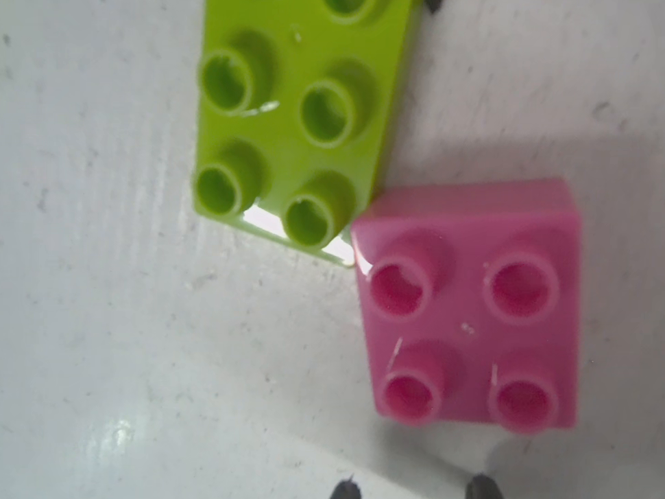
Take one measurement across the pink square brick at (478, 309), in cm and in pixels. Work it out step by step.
Actual size ≈ 3.3 cm
Opposite edges: (362, 316), (579, 304)
Size in pixels = √((579 - 362)² + (316 - 304)²) = 217 px
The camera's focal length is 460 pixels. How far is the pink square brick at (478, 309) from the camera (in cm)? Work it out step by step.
Depth = focal length · actual size / size in pixels = 460 · 3.3 / 217 = 7.0 cm
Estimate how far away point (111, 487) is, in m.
0.125
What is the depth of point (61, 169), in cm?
9.7
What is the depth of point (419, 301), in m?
0.070
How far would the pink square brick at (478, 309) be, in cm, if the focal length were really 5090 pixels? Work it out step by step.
Depth = focal length · actual size / size in pixels = 5090 · 3.3 / 217 = 77.4 cm
